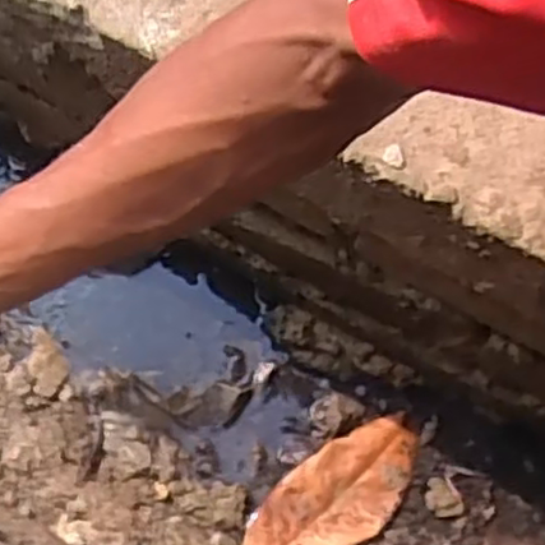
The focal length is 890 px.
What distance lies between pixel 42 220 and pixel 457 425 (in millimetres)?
576

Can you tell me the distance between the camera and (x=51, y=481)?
0.884m

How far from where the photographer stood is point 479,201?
0.575 m

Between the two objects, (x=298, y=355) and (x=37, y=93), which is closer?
(x=37, y=93)

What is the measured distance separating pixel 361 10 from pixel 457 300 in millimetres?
358

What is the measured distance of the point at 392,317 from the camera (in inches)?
32.36

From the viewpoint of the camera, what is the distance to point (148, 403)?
911 millimetres

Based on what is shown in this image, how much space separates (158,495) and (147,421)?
0.073 m

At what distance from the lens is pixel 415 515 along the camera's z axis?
34.78 inches

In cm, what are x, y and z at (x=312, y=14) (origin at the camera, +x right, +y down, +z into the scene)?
(1.8, -11.6, 39.5)

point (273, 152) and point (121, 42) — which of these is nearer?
point (273, 152)

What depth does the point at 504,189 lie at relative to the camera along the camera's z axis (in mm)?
578

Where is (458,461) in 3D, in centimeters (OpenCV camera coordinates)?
(18.3, 18.6, 89.8)

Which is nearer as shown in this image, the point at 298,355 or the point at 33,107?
the point at 33,107

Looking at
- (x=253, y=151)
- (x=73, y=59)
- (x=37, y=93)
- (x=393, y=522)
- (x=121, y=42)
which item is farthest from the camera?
(x=393, y=522)

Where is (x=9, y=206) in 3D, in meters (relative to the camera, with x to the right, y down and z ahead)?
(-0.135, -0.034, 0.449)

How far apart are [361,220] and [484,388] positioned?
255mm

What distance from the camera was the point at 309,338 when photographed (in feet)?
2.979

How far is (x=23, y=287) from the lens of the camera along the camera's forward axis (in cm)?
45.7

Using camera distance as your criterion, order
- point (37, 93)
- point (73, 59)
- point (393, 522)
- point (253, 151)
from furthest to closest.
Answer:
point (393, 522)
point (37, 93)
point (73, 59)
point (253, 151)

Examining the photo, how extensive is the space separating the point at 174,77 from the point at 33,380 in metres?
0.567

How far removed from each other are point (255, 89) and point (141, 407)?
1.848 feet

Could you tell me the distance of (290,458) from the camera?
900mm
